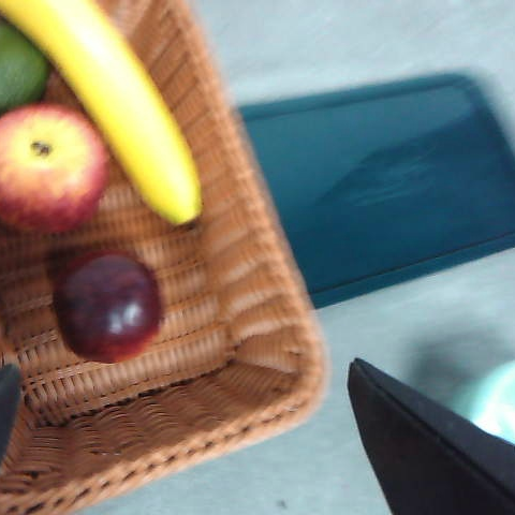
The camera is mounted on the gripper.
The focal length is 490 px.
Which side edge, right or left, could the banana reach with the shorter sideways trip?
Left
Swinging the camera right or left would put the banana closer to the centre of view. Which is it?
Left
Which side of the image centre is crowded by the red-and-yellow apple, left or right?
Left
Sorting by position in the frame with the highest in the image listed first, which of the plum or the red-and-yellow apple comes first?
The red-and-yellow apple
